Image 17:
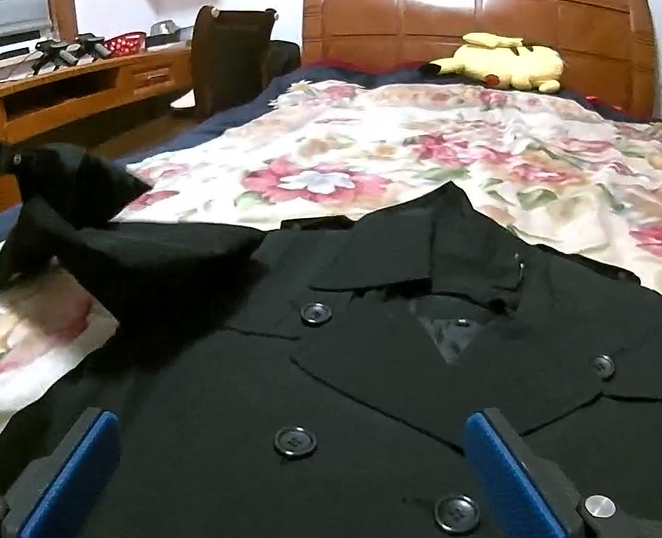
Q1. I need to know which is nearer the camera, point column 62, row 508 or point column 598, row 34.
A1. point column 62, row 508

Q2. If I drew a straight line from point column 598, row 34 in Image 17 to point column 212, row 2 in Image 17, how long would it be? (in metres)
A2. 1.71 m

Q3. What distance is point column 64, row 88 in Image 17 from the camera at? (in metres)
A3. 1.21 m

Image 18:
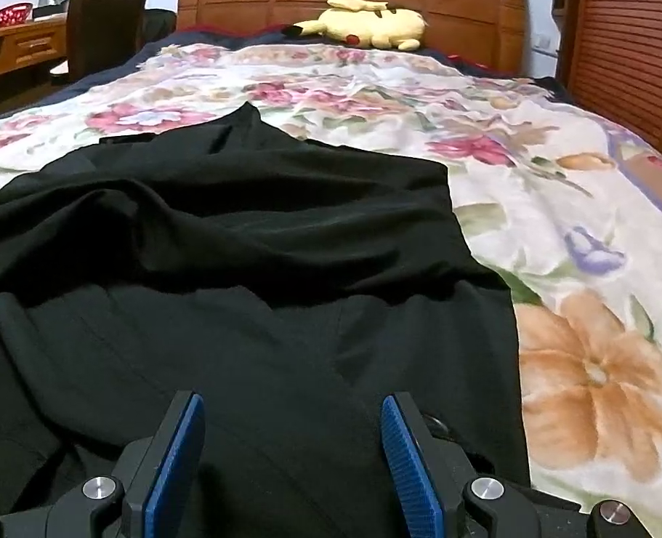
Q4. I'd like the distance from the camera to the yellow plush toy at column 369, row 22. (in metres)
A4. 1.41 m

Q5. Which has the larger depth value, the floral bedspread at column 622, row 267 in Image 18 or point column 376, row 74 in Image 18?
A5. point column 376, row 74 in Image 18

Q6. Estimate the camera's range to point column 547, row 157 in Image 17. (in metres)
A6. 0.74 m

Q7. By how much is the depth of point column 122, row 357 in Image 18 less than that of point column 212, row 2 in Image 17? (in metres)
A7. 1.66 m

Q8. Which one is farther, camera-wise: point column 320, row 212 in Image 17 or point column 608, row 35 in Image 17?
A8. point column 608, row 35 in Image 17

